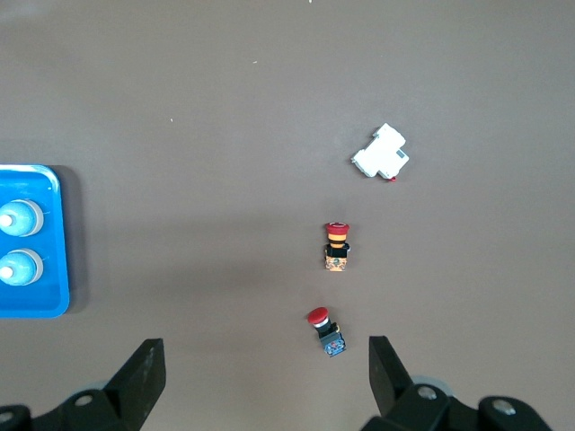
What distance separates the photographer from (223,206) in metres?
0.593

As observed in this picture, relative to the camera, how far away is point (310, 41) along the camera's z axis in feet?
1.822

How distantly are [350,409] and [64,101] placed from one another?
73.6 centimetres

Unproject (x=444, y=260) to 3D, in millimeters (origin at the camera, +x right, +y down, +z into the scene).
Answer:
(265, 75, 593)

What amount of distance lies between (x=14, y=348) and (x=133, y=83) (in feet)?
1.748

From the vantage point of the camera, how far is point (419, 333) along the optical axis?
2.001 feet

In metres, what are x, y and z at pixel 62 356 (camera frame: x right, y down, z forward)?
(-0.420, 0.259, 0.637)

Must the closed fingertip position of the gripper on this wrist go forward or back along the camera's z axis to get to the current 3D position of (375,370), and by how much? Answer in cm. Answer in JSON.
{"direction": "back", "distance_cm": 2.7}

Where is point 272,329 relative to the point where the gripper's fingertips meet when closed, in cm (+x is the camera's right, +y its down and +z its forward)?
(-1.9, 14.1, 45.4)

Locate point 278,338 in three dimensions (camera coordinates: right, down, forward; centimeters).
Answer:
(-1.9, 21.6, 61.9)

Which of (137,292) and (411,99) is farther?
(137,292)

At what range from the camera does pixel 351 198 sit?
23.02 inches

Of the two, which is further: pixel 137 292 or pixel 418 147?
pixel 137 292

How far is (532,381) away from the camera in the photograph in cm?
61.4

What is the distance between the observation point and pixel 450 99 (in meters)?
0.559

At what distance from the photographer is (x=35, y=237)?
606 millimetres

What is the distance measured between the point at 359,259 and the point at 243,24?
432mm

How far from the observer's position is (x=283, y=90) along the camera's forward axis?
56.6 cm

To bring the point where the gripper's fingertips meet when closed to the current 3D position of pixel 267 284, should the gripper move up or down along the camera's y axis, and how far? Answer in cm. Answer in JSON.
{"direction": "down", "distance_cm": 5.8}

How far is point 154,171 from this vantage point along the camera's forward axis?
58.9 centimetres

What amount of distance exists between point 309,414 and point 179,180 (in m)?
0.483

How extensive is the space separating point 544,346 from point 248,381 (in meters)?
0.529

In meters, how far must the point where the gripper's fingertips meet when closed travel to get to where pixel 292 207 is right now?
0.433

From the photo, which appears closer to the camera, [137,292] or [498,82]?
[498,82]

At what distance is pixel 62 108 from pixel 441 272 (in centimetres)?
70.2
